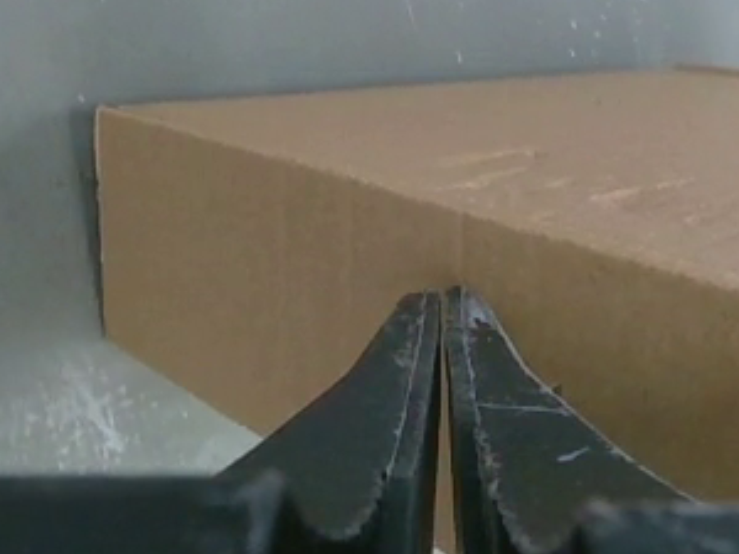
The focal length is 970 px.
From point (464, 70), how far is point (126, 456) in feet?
0.564

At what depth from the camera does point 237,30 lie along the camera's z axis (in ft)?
0.901

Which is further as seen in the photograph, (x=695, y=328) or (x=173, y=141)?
(x=173, y=141)

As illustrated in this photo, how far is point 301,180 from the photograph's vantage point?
0.179 meters

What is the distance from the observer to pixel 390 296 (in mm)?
166

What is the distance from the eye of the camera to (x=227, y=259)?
203mm

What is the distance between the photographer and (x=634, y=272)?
12.8 centimetres

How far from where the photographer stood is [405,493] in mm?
80

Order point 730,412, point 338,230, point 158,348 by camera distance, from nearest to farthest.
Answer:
point 730,412
point 338,230
point 158,348

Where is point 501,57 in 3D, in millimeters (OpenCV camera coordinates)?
(49, -81, 349)

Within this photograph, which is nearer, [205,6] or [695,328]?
[695,328]

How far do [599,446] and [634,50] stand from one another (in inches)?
13.80

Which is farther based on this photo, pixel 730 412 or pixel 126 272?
pixel 126 272

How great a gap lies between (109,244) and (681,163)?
138mm

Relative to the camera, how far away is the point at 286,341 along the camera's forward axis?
0.192 m

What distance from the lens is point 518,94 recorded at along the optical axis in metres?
0.282

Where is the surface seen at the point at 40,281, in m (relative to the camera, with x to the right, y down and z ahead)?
(-0.079, 0.001, 0.240)

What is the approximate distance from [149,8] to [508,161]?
0.396ft

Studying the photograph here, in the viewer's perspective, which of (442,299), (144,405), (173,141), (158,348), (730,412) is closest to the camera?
(730,412)

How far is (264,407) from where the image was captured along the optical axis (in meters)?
0.203

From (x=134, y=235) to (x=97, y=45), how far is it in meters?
0.054

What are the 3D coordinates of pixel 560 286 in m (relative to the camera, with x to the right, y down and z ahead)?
(0.028, 0.001, 0.138)

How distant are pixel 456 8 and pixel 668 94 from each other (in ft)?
0.275
